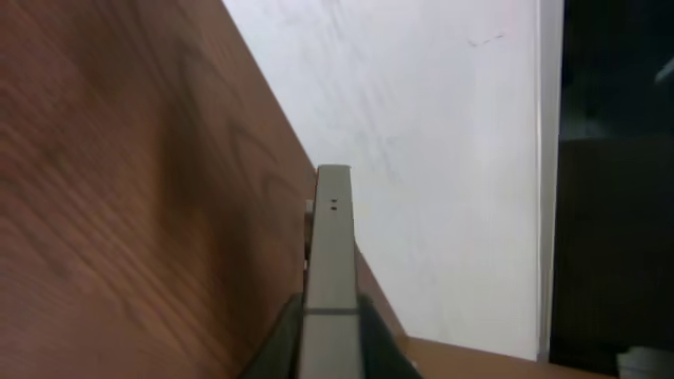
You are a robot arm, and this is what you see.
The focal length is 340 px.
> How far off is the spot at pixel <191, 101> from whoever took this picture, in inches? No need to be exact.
16 inches from the camera.
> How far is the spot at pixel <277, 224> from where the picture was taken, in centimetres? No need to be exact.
I'd estimate 55 centimetres.
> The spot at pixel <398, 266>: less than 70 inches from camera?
yep
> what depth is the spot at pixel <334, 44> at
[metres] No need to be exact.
The camera is 0.44 metres from the spot at pixel <334, 44>.
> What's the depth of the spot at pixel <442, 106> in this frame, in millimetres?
Its depth is about 452 millimetres.
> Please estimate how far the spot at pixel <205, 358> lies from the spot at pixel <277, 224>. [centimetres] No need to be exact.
Around 21 centimetres.
